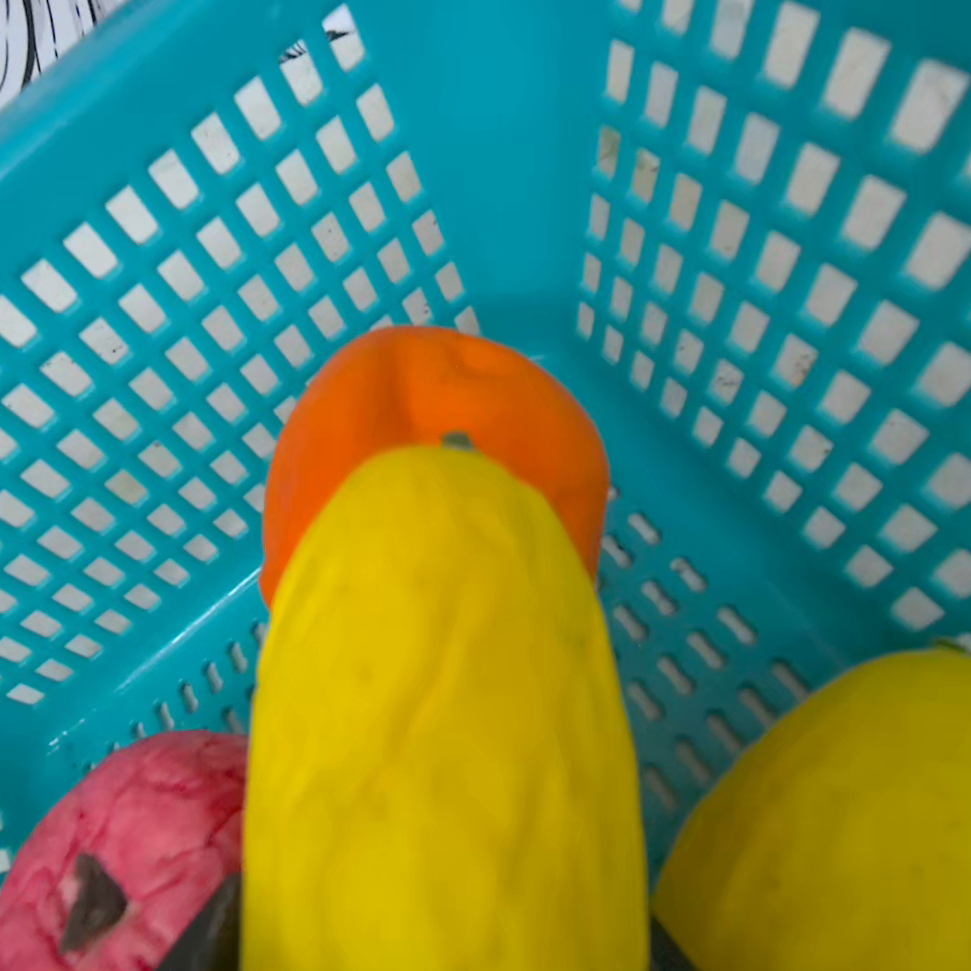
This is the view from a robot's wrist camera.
The gripper's remaining advance to be level with the teal basket near (895, 233) is three centimetres.
Measured from the fingertips, the yellow fruit near (907, 877) is six centimetres away.
To reach the teal basket near (895, 233), the hand has to go right.
The up/down move of the end effector in its own frame that lines it up with the teal basket near (895, 233) is nine centimetres up.
